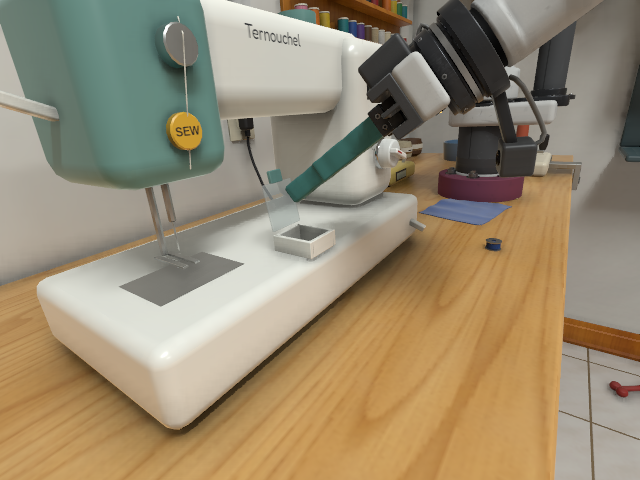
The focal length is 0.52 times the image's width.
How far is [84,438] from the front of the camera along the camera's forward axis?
224 millimetres

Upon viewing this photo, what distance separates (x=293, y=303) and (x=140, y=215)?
442 mm

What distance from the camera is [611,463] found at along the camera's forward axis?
95.3 cm

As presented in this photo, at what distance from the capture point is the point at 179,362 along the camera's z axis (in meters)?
0.201

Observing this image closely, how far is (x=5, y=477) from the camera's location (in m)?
0.202

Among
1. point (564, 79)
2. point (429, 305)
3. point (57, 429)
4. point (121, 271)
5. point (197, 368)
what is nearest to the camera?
point (197, 368)

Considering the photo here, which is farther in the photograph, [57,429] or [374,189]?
[374,189]

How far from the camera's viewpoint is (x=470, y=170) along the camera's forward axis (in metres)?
0.706

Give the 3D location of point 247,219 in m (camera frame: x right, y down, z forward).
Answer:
(-0.091, -0.026, 0.429)

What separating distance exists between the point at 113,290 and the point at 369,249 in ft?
0.829

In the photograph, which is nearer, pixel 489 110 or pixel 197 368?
pixel 197 368

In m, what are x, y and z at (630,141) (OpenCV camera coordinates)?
(1.018, -0.323, 1.115)

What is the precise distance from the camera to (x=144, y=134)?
207 mm

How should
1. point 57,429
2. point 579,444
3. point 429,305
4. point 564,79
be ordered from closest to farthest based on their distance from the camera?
point 57,429 → point 429,305 → point 564,79 → point 579,444

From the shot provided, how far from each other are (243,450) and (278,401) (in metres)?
0.041

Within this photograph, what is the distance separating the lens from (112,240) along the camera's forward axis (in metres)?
0.568

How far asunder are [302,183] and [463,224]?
374mm

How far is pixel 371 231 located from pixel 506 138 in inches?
6.90

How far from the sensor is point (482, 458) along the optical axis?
19.6 centimetres

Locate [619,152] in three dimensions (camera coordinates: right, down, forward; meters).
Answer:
(0.983, -0.287, 1.117)

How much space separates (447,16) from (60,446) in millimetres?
365

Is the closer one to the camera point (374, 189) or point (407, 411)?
point (407, 411)

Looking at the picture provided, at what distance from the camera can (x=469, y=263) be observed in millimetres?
432
